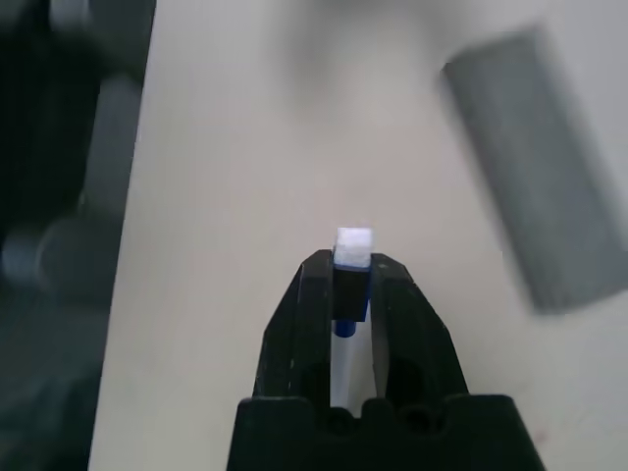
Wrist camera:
(1) The slim white marker seen at (352, 239) — depth?
Solution: That's 130 millimeters.
(2) Which is more close to camera, the spot at (46, 155) or the spot at (428, 60)?
Solution: the spot at (428, 60)
(3) the depth at the spot at (537, 337)?
Solution: 213 millimeters or so.
(4) what depth is the spot at (149, 91) at
Solution: Depth: 219 millimeters.
(5) What's the camera depth reading for the spot at (443, 130)?
Solution: 222 millimeters from the camera.
(6) How far is the spot at (200, 428) from me, looking through this camera?
Solution: Looks like 204 millimeters.
(7) Guess how far the spot at (597, 100) is from the lens.
Solution: 223 millimeters, roughly.
